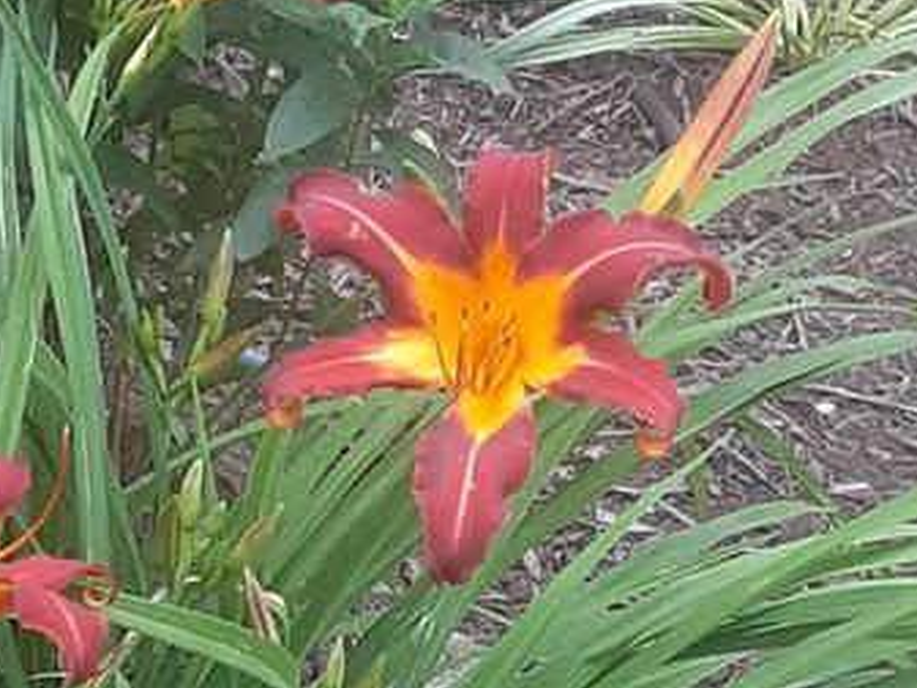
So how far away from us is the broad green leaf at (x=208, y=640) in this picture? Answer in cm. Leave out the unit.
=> 88.4
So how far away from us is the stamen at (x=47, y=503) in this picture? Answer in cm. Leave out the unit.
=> 100.2
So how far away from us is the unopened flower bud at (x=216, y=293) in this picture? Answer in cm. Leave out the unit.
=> 98.1
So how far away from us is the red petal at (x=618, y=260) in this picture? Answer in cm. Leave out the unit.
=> 85.2
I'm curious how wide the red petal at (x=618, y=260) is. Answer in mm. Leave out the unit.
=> 24
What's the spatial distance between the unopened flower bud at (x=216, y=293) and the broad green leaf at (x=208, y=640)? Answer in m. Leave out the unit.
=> 0.139
